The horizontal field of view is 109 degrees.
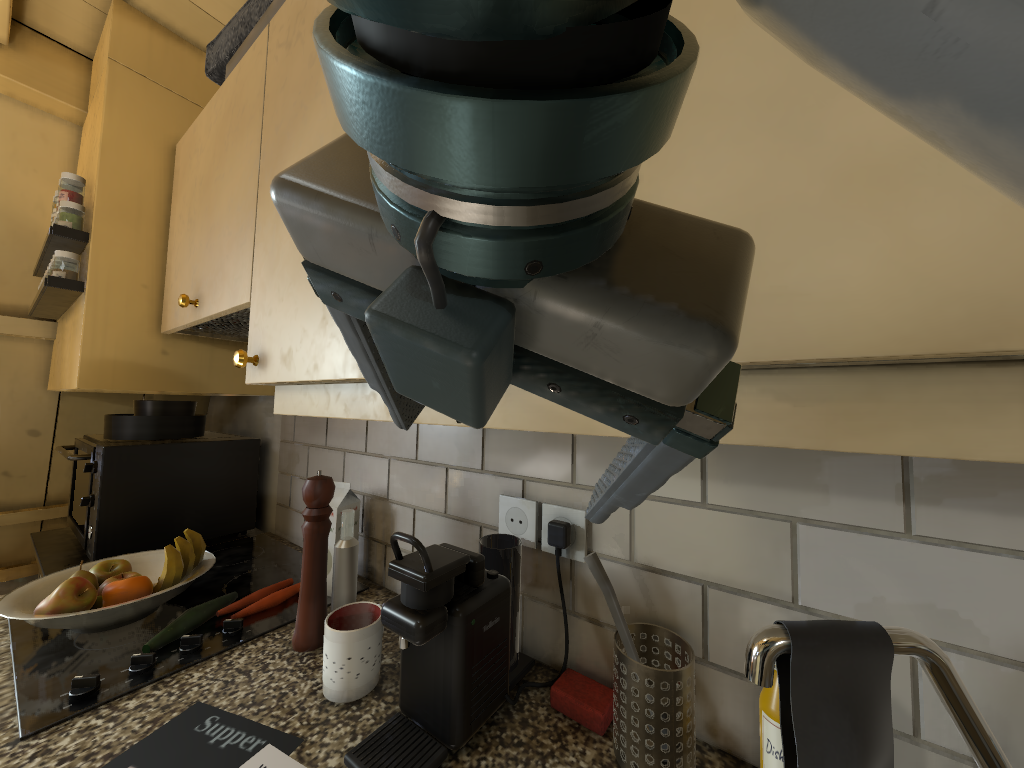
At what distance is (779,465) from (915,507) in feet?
0.403

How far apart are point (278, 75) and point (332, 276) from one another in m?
0.828

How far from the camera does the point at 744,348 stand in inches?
8.85

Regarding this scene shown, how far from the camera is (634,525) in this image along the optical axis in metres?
0.571

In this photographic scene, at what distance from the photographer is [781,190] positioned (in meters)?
0.219

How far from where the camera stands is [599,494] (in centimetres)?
19.8

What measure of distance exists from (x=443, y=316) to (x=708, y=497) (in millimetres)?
545

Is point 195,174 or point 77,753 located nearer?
point 77,753

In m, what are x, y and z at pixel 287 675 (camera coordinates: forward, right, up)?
(0.606, -0.368, -0.478)

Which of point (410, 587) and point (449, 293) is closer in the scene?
point (449, 293)

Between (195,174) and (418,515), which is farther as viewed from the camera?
(195,174)

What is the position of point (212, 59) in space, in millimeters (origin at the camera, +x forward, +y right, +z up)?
(867, -703, 762)

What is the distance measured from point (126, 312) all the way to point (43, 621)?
27.90 inches

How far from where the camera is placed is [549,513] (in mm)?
644

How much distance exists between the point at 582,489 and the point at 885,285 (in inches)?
19.42

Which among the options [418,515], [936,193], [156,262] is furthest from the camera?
[156,262]

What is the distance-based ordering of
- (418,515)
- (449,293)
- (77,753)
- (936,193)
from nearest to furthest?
(449,293) < (936,193) < (77,753) < (418,515)

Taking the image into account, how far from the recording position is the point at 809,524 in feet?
1.480

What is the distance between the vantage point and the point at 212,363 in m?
1.108

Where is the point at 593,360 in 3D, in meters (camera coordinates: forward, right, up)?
(0.093, 0.021, 0.006)

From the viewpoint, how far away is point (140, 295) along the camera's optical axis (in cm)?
98.4

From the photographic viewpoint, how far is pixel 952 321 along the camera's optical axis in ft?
0.580

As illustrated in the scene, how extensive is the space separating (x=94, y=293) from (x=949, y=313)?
1462 millimetres
